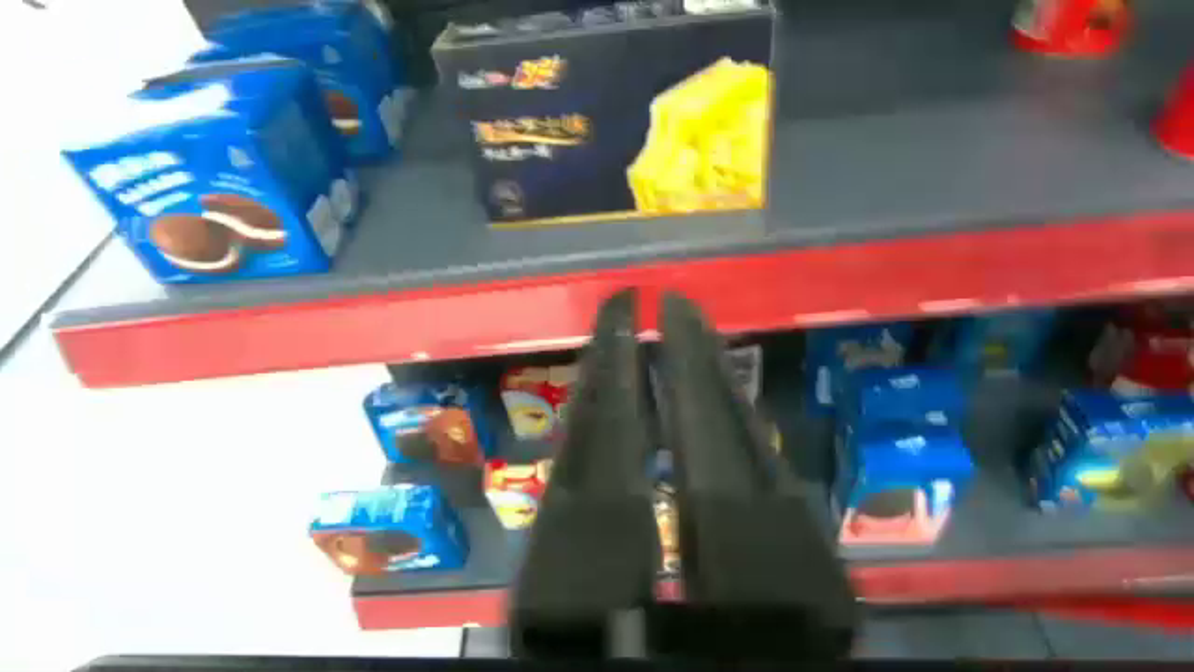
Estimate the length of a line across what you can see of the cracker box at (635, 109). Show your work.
True size ≈ 11.8 cm
Endpoints: (466, 122), (771, 99)
Size in the image = √((771 - 466)² + (122 - 99)²) = 306 px
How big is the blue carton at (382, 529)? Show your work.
True size ≈ 13.9 cm
Endpoints: (312, 534), (461, 524)
Size in the image = √((461 - 312)² + (534 - 524)²) = 149 px
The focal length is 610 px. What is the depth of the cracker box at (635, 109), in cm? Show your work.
Depth = focal length × true size / size in the image = 610 × 11.8 / 306 = 23.5 cm
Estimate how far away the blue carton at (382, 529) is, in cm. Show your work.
Depth = focal length × true size / size in the image = 610 × 13.9 / 149 = 56.9 cm
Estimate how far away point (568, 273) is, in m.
0.244
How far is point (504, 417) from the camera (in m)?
0.724
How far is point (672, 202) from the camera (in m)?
0.261
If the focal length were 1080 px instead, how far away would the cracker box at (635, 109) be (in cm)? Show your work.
Depth = focal length × true size / size in the image = 1080 × 11.8 / 306 = 41.6 cm
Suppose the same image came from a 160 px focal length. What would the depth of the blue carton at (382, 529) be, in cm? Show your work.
Depth = focal length × true size / size in the image = 160 × 13.9 / 149 = 14.9 cm
